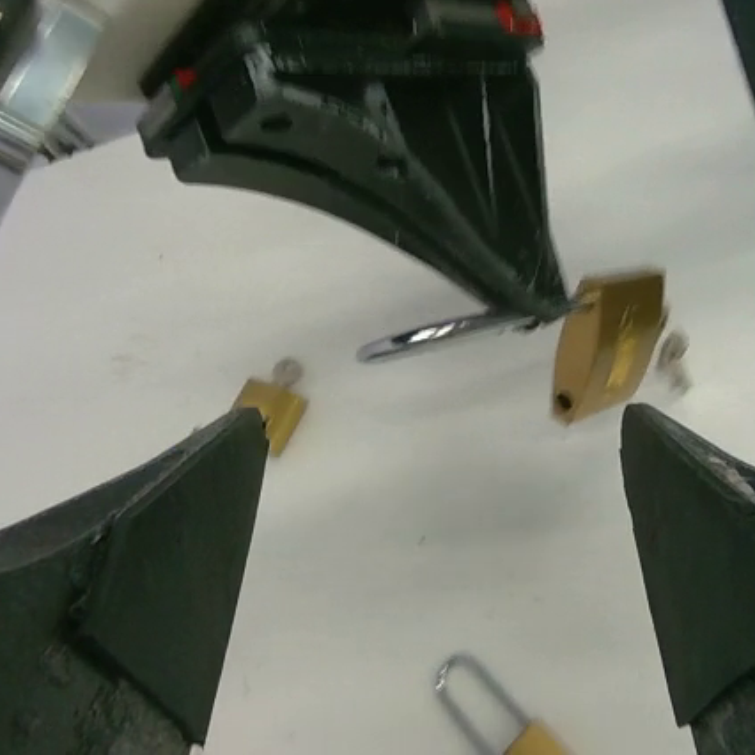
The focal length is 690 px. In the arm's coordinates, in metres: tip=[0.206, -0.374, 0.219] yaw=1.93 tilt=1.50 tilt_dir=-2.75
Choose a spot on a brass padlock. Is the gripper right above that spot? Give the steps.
Brass padlock: pixel (612, 330)
Where the gripper would land: (632, 613)
Gap right in the image ~ 0.026 m, after correcting for the viewing angle (in raw pixels, the point is left of the landing spot)
Gap up in the image ~ 0.072 m
Image right, in the arm's axes = (cos(yaw), sin(yaw)) = (cos(1.93), sin(1.93)) = (-0.352, 0.936)
Image up, in the arm's axes = (-sin(yaw), cos(yaw)) = (-0.936, -0.352)
Move = gap right * image right + gap up * image up = 0.026 * (-0.352, 0.936) + 0.072 * (-0.936, -0.352) = (-0.077, -0.001) m
New position = tip + move = (0.206, -0.374) + (-0.077, -0.001) = (0.129, -0.375) m
Length of the move = sqrt((-0.077)**2 + (-0.001)**2) = 0.077 m
Lined up (within 0.02 m)? 0.077 >= 0.02, so no
